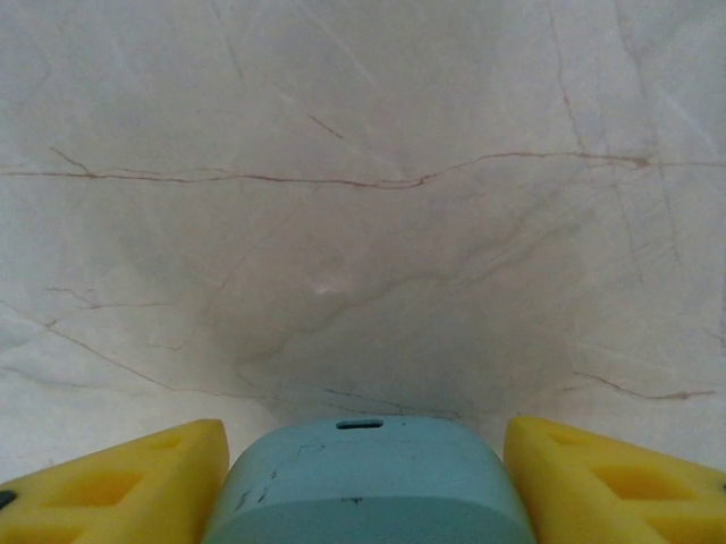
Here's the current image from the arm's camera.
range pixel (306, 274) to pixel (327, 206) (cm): 1.5
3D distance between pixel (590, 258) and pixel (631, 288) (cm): 1.1
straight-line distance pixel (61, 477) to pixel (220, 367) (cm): 3.7
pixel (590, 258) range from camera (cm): 8.1
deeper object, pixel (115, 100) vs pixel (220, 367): pixel (220, 367)
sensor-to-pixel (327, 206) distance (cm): 8.0
